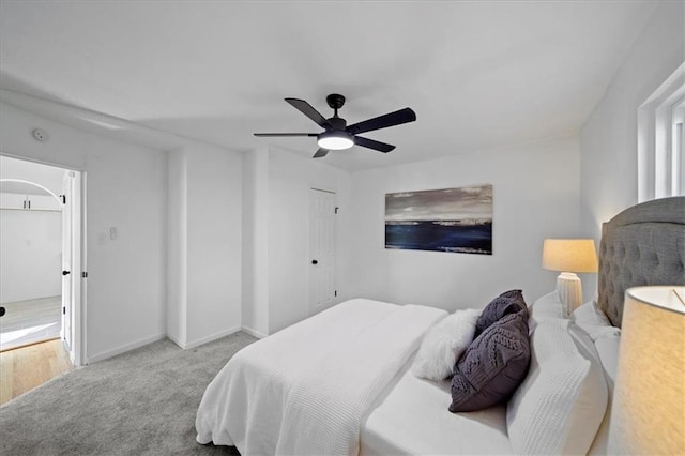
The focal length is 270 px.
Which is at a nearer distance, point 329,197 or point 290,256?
point 290,256

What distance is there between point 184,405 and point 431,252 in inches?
126

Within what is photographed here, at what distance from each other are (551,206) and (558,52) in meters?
2.01

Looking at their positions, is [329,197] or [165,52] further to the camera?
[329,197]

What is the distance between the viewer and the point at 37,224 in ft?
16.7

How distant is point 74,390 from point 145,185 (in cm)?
206

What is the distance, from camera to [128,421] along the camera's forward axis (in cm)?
189

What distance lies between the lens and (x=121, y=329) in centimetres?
293

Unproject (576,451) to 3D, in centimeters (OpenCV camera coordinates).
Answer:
(70, 67, 80)

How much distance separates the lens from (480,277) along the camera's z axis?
3.42 m

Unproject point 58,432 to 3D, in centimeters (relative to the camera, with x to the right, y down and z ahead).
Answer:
(-189, 137, 178)

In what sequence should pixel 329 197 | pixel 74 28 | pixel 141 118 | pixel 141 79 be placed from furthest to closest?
pixel 329 197 → pixel 141 118 → pixel 141 79 → pixel 74 28

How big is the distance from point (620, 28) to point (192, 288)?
4.03 m

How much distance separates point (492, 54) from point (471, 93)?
471mm

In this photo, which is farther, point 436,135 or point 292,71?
point 436,135

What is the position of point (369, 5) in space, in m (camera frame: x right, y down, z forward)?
(0.13, -1.03, 1.24)

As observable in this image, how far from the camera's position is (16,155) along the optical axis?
86.4 inches

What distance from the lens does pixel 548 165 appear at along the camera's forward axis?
3045 millimetres

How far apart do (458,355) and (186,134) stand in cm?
324

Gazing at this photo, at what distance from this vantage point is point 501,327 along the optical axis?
1.26 m

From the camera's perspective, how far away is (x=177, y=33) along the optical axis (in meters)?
1.42

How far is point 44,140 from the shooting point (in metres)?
2.36

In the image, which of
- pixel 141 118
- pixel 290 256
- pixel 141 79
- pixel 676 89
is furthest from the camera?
pixel 290 256
